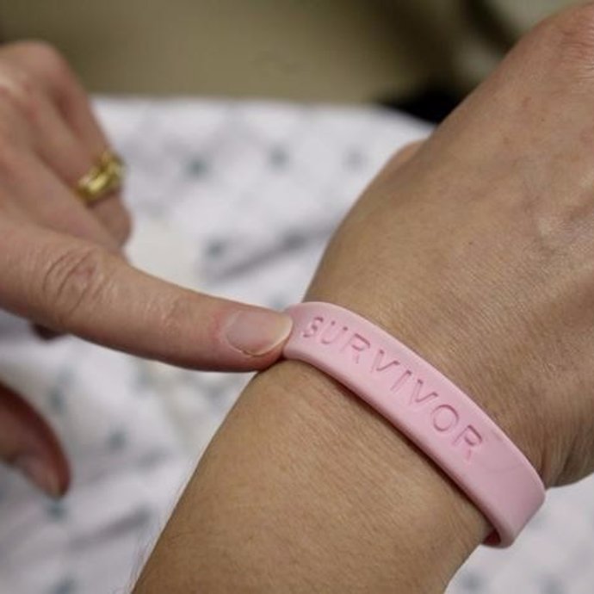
the pink silicone bracelet at (423,411) or the gold ring at (102,178) farther away	gold ring
pixel (559,250) depth estimate (cm)	30
spatial distance pixel (41,195) to the pink silicone bracelet at (423,411) (cm)	15
which farther pixel (522,242) vs pixel (41,195)	pixel (41,195)
viewer distance to pixel (433,182) (cm)	31
